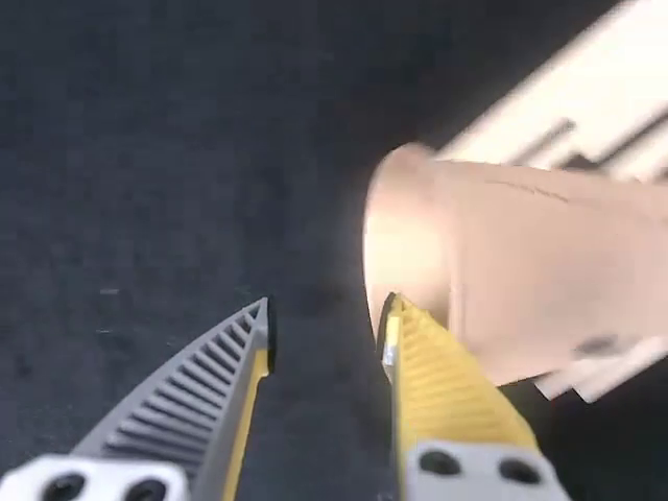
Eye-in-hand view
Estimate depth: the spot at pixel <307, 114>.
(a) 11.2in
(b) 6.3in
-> b
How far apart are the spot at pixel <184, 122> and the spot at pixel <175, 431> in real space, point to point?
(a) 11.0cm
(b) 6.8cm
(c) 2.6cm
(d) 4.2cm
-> a
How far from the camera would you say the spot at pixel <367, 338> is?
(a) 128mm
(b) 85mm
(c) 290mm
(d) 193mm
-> d
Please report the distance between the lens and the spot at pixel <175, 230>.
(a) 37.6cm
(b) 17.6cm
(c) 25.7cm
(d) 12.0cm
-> b
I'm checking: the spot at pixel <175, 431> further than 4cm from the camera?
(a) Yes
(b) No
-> a
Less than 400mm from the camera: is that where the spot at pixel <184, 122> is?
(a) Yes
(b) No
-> a
